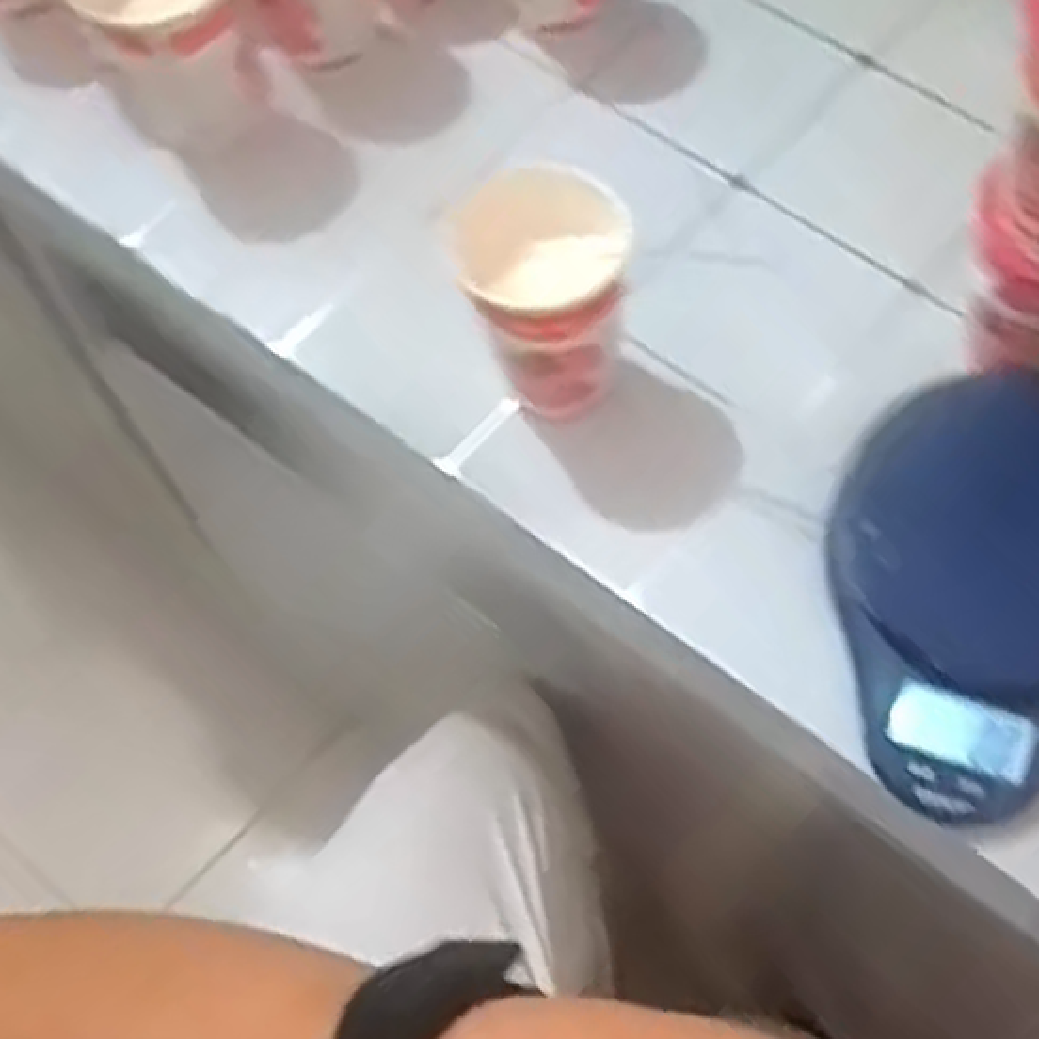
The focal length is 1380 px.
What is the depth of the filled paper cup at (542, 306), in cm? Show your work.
Edge pixels: (540, 164), (542, 417)
True size ≈ 10.0 cm
Size in pixels = √((542 - 540)² + (417 - 164)²) = 253 px
Distance from the camera = focal length · true size / size in pixels = 1380 · 10.0 / 253 = 54.5 cm
